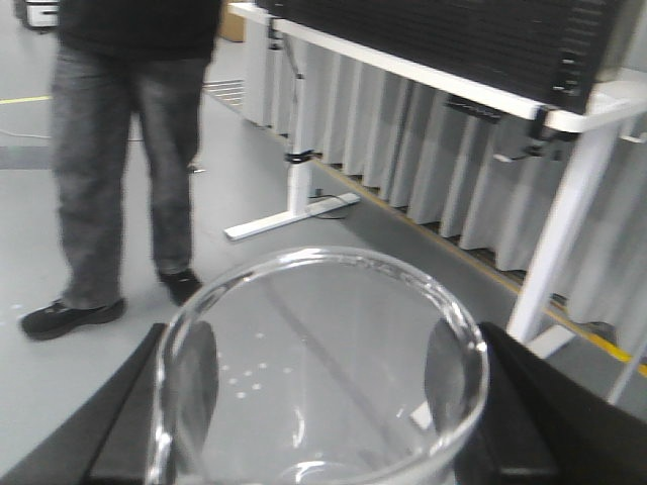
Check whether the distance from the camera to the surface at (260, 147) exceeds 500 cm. no
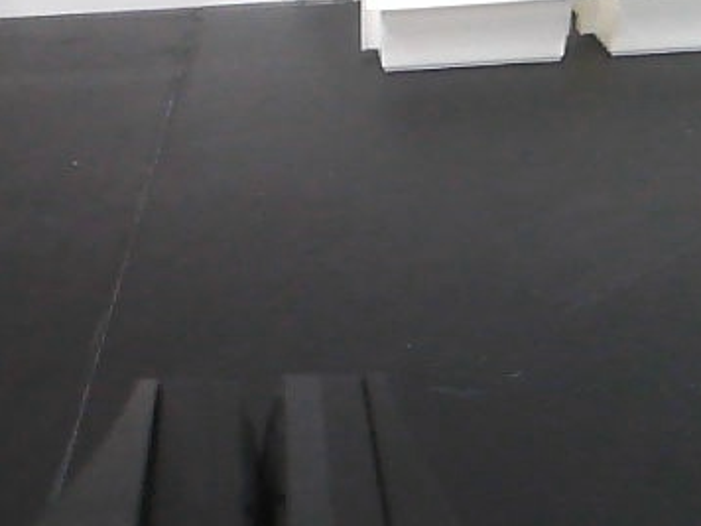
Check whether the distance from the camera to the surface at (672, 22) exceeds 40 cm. yes
